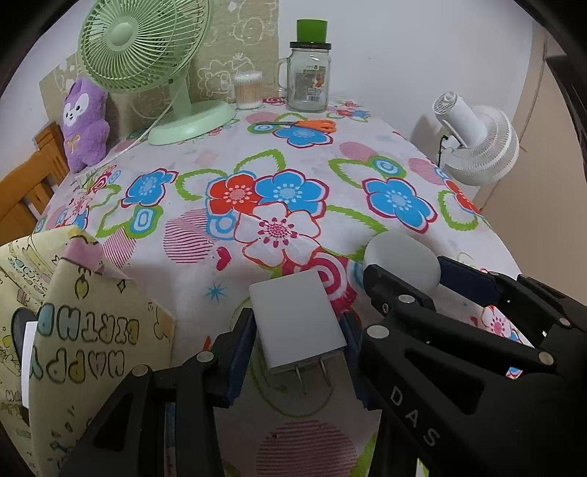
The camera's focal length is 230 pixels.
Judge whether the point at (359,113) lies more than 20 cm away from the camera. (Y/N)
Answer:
Y.
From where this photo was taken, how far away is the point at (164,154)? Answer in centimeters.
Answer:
It's about 27.2 cm away.
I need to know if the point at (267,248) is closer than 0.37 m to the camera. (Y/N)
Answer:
Y.
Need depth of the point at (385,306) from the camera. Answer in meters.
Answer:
Maybe 0.098 m.
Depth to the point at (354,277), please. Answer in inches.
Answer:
Its depth is about 6.2 in.
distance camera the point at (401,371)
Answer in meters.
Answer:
Around 0.046 m.
